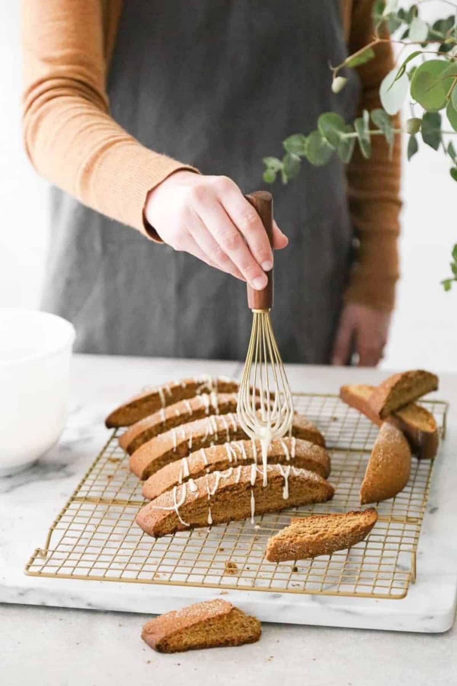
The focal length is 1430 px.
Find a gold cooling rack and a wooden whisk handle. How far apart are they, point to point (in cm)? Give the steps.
Gold cooling rack: at (241, 545), depth ≈ 108.0 cm
Wooden whisk handle: at (267, 221), depth ≈ 104.9 cm
Difference across the image ≈ 24.3 cm
Depth difference = 108.0 − 104.9 = 3.1 cm
Distance = √(difference across the image² + depth difference²) = √(24.3² + 3.1²) = 24.5 cm
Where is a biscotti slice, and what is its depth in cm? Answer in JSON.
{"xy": [231, 497], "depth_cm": 110.5}
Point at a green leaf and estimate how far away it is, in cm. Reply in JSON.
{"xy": [393, 91], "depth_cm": 101.6}
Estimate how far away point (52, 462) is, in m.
1.23
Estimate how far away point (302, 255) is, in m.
1.52
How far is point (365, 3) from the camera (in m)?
1.50
